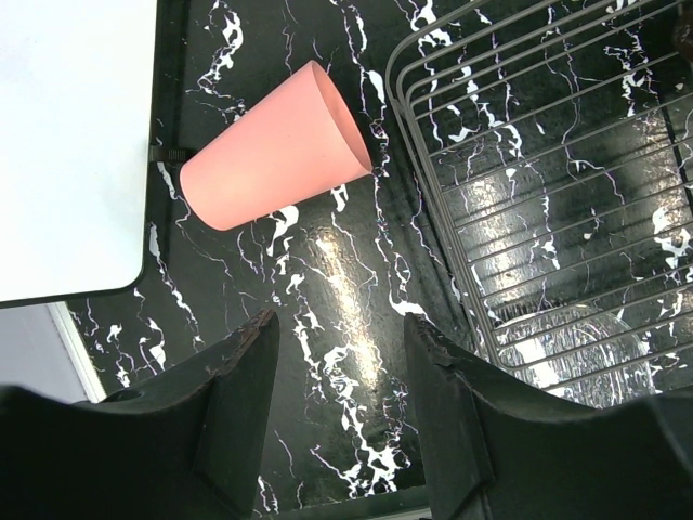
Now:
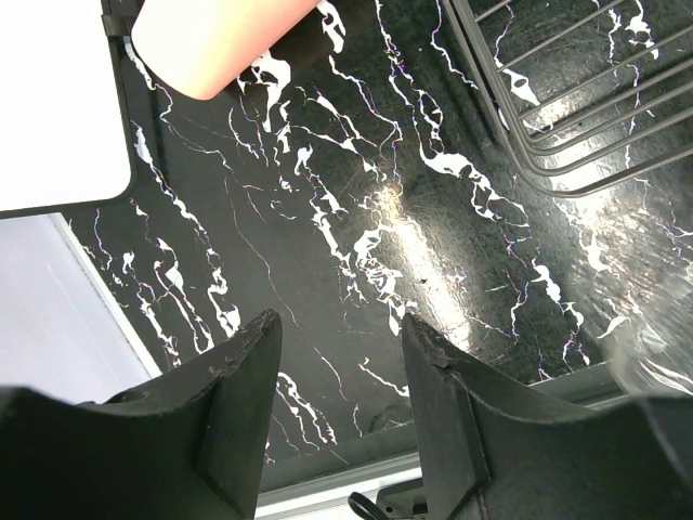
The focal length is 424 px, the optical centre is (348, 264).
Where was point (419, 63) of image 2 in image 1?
[400, 234]
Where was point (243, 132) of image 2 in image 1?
[248, 251]
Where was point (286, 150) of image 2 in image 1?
[282, 272]
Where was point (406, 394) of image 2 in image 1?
[346, 477]
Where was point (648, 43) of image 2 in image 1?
[554, 261]
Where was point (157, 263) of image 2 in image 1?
[143, 339]
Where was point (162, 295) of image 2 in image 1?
[142, 366]
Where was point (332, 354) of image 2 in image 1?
[289, 438]
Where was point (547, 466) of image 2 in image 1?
on the gripper
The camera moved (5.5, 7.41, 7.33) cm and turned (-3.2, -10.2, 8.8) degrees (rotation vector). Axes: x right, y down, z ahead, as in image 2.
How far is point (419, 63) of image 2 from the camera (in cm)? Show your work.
Match in image 1: (400, 234)
Lens distortion: small
With the camera's turn undone = (400, 234) rotated by (3.2, 10.2, -8.8) degrees = (472, 195)
Shift in y = 195 - 63 = 132 px
Pixels from centre = 195 - 264 = -69 px
Depth = (focal length * move down - pixels from centre * move ahead) / shift = (424 * 7.41 - (-69) * 7.33) / 132 = (3141.84 - (-505.77)) / 132 = 3647.61 / 132 = 27.6 cm
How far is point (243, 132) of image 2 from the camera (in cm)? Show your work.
Match in image 1: (248, 251)
Lens distortion: small
With the camera's turn undone = (248, 251) rotated by (3.2, 10.2, -8.8) degrees = (322, 237)
Shift in y = 237 - 132 = 105 px
Pixels from centre = 237 - 264 = -27 px
Depth = (focal length * move down - pixels from centre * move ahead) / shift = (424 * 7.41 - (-27) * 7.33) / 105 = (3141.84 - (-197.91)) / 105 = 3339.75 / 105 = 31.8 cm
